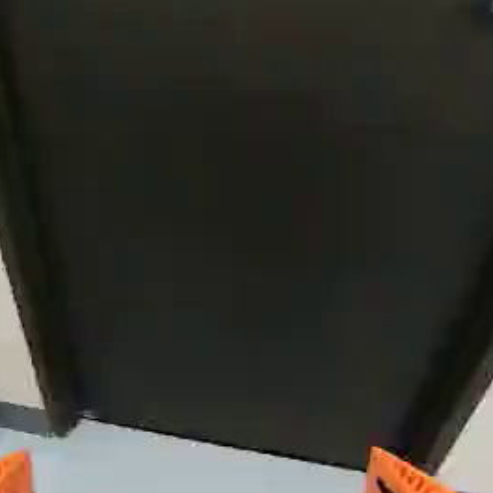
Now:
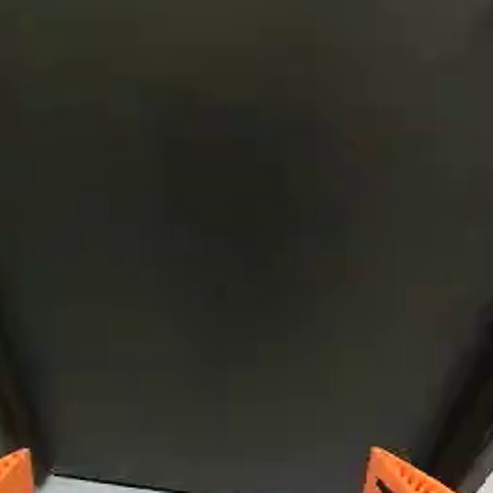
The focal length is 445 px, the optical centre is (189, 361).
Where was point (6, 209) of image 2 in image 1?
[64, 170]
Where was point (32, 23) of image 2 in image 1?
[96, 16]
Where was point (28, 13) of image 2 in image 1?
[94, 9]
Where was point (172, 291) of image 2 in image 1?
[197, 244]
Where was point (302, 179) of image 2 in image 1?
[307, 147]
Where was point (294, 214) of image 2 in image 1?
[301, 177]
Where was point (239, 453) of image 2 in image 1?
[249, 399]
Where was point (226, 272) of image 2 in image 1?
[243, 228]
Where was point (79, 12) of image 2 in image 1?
[133, 8]
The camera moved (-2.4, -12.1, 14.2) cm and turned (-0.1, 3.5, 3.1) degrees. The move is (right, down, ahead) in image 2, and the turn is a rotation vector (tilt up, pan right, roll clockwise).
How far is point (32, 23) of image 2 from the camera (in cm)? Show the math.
Match in image 1: (96, 16)
Lens distortion: small
Without the rotation = (96, 16) rotated by (0.1, -3.5, -3.1) degrees = (48, 16)
Disparity in x = 48 - 32 = 16 px
Pixels from centre = 48 - 189 = -141 px
Depth = (focal length · move right - pixels from centre · move ahead) / disparity = (445 · (-2.4) - (-141) · 14.2) / 16 = (-1068 - (-2002.2)) / 16 = 934.2 / 16 = 58.4 cm
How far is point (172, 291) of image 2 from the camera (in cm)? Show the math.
Match in image 1: (197, 244)
Lens distortion: small
Without the rotation = (197, 244) rotated by (0.1, -3.5, -3.1) degrees = (163, 244)
Disparity in y = 244 - 291 = -47 px
Pixels from centre = 244 - 361 = -117 px
Depth = (focal length · move down - pixels from centre · move ahead) / disparity = (445 · (-12.1) - (-117) · 14.2) / (-47) = (-5384.5 - (-1661.4)) / (-47) = -3723.1 / (-47) = 79.2 cm
